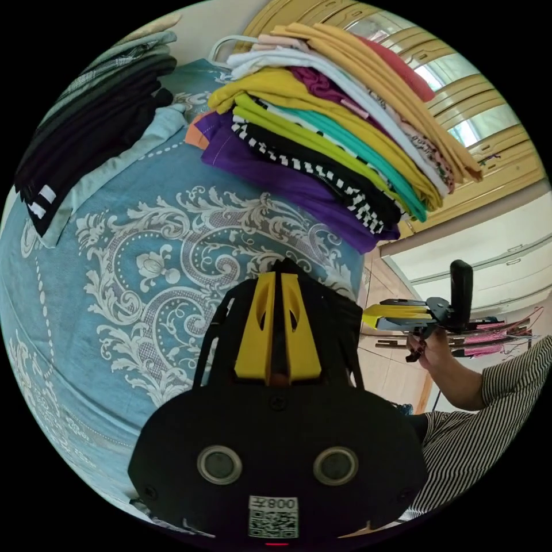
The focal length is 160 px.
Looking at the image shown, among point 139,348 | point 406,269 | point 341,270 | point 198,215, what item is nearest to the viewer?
point 139,348

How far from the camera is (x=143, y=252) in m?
0.179

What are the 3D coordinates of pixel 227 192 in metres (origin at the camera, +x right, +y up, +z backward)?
(-0.088, 0.154, -0.249)

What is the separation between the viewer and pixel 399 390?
153.2 centimetres

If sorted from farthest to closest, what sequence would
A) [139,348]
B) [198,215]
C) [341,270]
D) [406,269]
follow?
[406,269] → [341,270] → [198,215] → [139,348]

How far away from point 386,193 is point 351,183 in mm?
69

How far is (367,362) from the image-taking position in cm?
126.8

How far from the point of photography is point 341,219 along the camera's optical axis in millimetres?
286

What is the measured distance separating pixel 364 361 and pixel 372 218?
1.427 meters

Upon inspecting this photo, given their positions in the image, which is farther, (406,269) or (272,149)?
(406,269)

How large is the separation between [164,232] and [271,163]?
8.12 inches

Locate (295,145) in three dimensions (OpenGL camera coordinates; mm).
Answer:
(28, 219, -206)

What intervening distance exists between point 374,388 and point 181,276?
1918 millimetres

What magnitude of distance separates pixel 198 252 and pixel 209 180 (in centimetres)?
13.8

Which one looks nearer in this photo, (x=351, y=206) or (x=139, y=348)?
(x=139, y=348)

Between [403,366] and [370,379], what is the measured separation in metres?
0.849

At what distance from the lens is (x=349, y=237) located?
1.015 ft

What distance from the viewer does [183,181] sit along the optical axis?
0.218 metres

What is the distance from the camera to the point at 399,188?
7.81 inches

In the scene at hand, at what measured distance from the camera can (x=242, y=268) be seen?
24.0cm

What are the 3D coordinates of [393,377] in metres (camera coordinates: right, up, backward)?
(1.391, -1.164, -1.454)

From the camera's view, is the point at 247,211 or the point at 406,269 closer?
the point at 247,211

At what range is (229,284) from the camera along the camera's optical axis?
0.747ft
